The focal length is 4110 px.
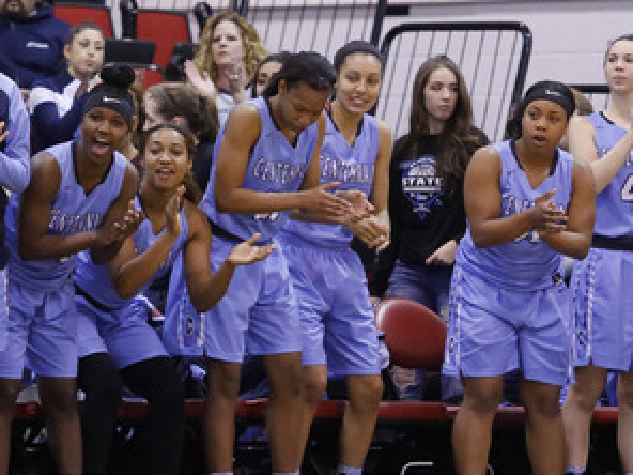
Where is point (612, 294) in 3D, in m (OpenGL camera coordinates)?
(1.09, -0.21, -15.22)

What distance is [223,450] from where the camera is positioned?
14383 mm

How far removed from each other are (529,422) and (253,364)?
1.24 meters

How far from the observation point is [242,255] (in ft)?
46.0

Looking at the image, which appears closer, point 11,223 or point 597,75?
point 11,223

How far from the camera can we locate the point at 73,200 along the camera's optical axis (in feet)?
45.5

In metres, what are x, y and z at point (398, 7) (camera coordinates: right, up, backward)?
(0.52, 1.46, -26.08)

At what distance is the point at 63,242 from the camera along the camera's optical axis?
1366 cm

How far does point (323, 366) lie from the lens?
14.7 m

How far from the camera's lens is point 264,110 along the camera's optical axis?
14.5 meters

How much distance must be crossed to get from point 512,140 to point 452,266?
1.46m

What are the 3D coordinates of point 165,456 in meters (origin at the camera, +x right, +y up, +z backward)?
(-0.52, -0.76, -14.24)

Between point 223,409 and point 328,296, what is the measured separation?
0.71 m

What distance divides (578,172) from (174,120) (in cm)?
150

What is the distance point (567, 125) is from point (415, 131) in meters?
1.28

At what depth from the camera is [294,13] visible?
2634cm

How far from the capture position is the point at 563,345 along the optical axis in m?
15.0

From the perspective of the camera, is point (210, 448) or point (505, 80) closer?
point (210, 448)

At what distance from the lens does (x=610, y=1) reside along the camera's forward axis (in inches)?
976

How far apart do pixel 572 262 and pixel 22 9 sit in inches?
174
